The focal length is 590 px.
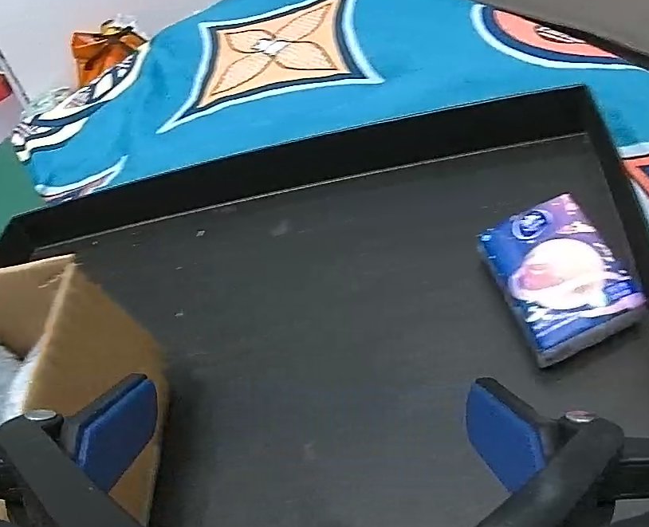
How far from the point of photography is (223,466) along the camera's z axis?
0.255 metres

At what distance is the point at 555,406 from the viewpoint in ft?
0.742

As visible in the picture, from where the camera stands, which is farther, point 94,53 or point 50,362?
point 94,53

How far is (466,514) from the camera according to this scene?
8.28 inches

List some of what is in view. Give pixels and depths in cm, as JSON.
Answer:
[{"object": "box", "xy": [102, 322], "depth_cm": 22.4}, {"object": "black tray", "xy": [333, 274], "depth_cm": 30.6}, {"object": "teal patterned cloth", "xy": [293, 51], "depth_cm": 47.9}, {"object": "blue tissue pack", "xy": [564, 278], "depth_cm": 23.5}]

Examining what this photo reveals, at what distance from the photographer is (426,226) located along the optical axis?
30.6cm

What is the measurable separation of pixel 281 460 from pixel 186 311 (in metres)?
0.110

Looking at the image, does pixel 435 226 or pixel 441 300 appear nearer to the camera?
pixel 441 300

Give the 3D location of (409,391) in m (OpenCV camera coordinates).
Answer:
(0.037, 0.055, 0.251)

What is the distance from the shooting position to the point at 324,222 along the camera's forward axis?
330mm

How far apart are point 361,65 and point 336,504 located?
326 millimetres

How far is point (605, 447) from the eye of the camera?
3.18 inches

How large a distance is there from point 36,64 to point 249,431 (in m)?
1.438

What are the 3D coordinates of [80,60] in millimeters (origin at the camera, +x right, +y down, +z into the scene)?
(-568, -471, 1249)

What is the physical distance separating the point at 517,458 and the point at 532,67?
1.080ft

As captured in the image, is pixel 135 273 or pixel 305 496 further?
pixel 135 273

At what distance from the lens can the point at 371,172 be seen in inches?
13.47

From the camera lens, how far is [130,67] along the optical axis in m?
0.564
